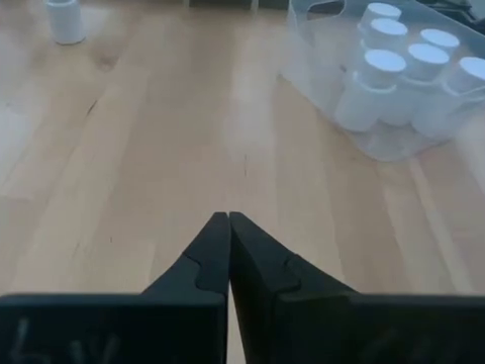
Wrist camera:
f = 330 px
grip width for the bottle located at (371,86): 4cm.
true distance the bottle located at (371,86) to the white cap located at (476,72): 9cm.
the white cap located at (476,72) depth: 28cm.
